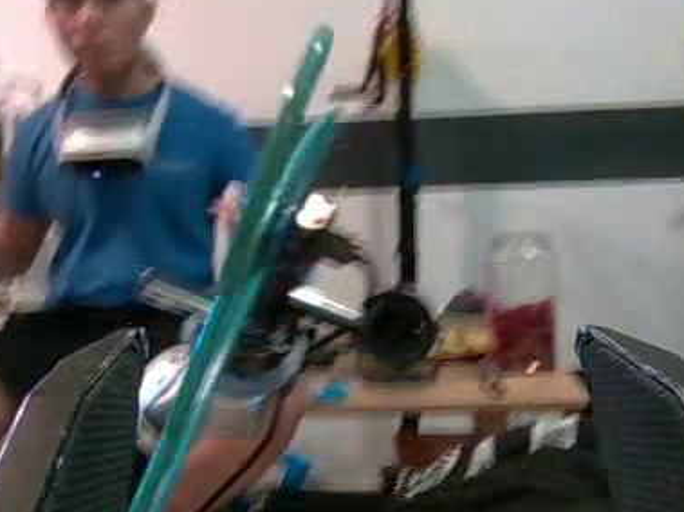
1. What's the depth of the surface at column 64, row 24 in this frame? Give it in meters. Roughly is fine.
1.12 metres.
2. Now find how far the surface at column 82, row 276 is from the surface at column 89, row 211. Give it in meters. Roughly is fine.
0.11 metres.
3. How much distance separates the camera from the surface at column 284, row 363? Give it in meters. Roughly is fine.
0.48 metres.
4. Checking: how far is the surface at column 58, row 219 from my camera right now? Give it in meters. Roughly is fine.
1.22 metres.
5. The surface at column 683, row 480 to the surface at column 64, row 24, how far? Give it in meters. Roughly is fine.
1.21 metres.
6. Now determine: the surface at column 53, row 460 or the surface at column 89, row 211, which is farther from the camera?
The surface at column 89, row 211.
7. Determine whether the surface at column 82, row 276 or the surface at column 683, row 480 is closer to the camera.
The surface at column 683, row 480.
